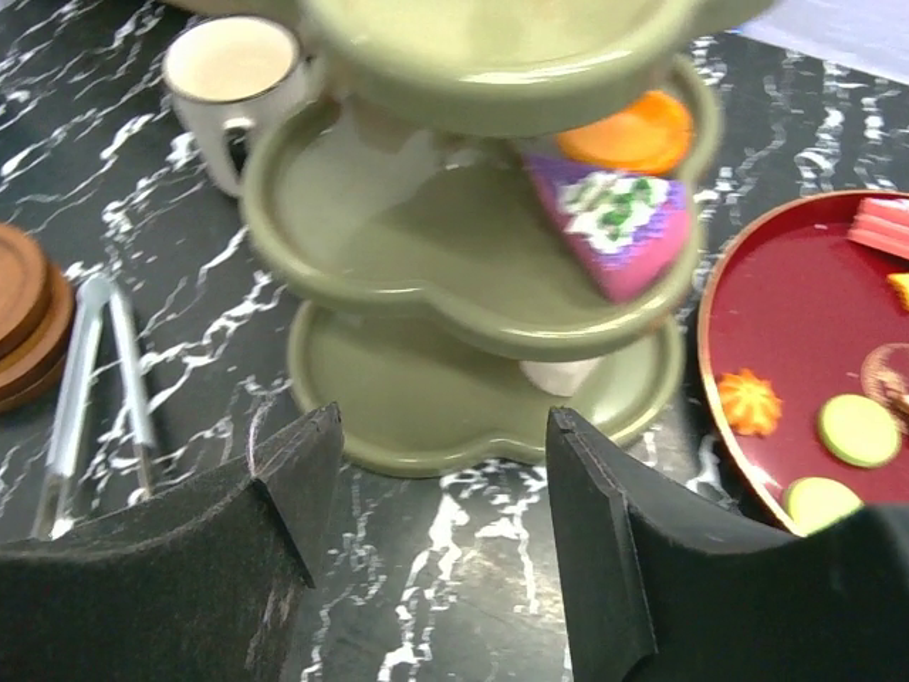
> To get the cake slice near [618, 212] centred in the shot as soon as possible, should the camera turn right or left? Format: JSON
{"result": "right"}
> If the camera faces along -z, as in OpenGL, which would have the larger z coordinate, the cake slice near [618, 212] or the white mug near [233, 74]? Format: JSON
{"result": "the cake slice"}
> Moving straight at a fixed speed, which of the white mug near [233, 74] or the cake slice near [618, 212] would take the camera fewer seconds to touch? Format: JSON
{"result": "the cake slice"}
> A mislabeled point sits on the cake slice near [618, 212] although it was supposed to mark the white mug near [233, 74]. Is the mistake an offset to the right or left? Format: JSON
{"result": "right"}
